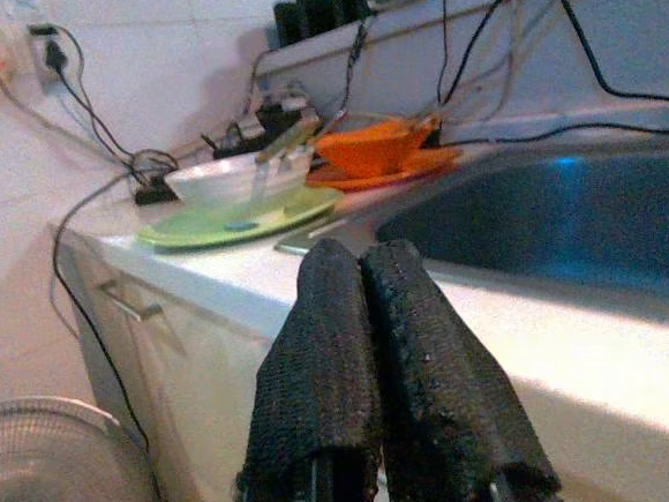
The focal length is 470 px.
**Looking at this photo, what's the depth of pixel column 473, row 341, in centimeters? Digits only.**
6.9

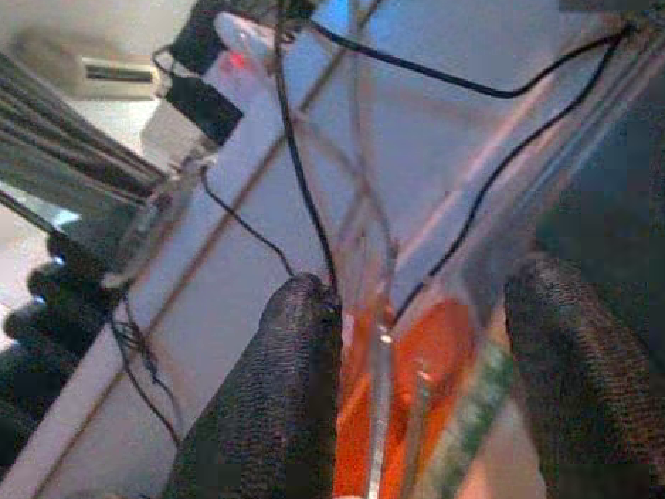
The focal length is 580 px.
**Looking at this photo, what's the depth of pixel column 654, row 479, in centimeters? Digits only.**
5.5

